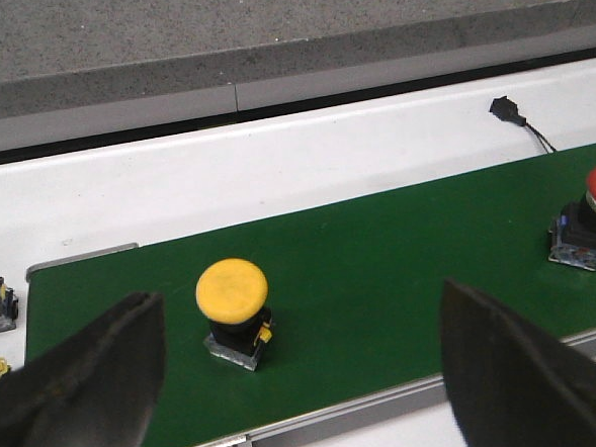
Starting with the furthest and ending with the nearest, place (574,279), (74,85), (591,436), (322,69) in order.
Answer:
(322,69)
(74,85)
(574,279)
(591,436)

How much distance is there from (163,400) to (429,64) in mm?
445

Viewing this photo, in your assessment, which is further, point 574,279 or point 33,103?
point 33,103

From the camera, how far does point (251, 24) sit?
484 millimetres

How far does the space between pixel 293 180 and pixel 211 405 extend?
248mm

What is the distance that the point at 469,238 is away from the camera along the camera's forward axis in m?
0.371

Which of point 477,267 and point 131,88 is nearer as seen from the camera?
point 477,267

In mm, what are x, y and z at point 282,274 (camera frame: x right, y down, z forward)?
(-11, 36, 354)

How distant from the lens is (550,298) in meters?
0.342

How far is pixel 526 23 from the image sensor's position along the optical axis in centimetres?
52.9

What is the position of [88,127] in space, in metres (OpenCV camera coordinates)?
(-0.214, -0.098, 0.508)

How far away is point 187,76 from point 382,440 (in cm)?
35.7

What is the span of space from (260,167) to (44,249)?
21.2 cm

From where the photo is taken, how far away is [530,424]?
78mm

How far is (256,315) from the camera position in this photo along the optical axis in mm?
280

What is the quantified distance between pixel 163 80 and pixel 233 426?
1.061 ft

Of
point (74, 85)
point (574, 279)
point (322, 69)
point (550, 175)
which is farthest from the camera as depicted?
point (322, 69)

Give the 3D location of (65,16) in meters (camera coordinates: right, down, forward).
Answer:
(-0.231, -0.205, 0.491)

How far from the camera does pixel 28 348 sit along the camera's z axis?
1.068 feet

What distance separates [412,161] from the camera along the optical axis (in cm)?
50.6

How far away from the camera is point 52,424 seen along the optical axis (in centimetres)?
6.8

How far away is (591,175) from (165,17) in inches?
15.86

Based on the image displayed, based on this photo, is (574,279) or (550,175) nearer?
(574,279)
